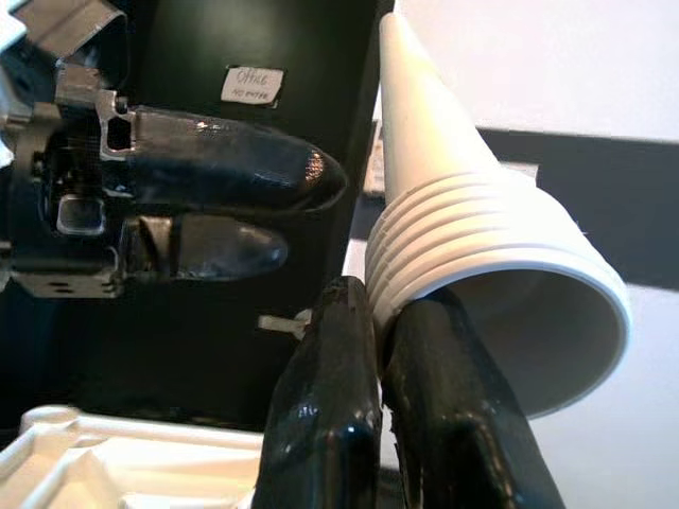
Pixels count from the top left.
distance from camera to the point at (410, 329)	7.0 centimeters
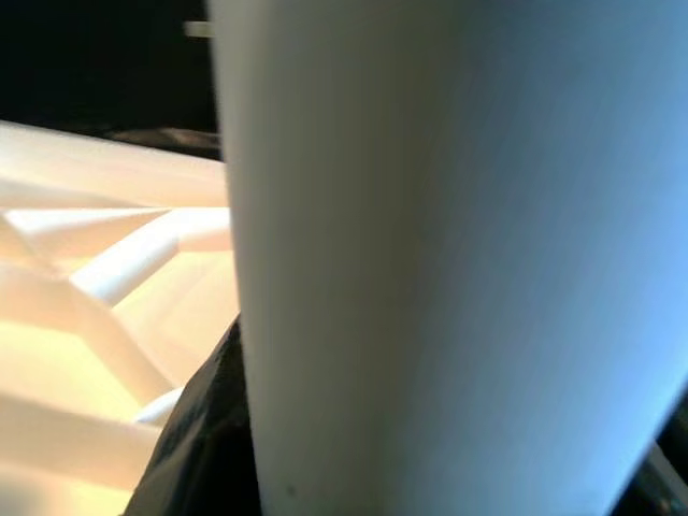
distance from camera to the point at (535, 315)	5.2 centimeters
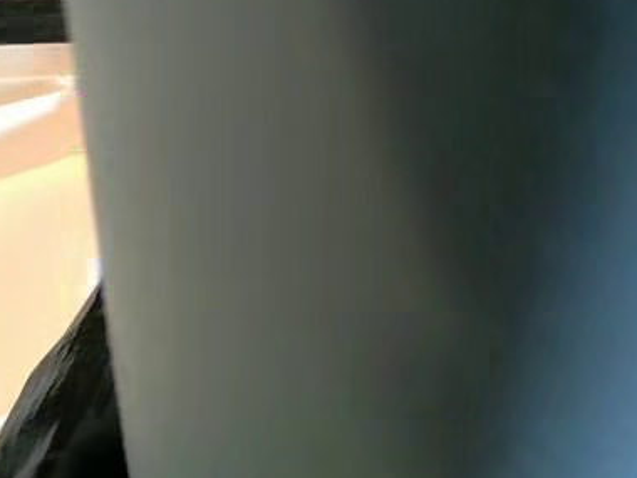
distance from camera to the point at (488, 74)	4.4 centimeters
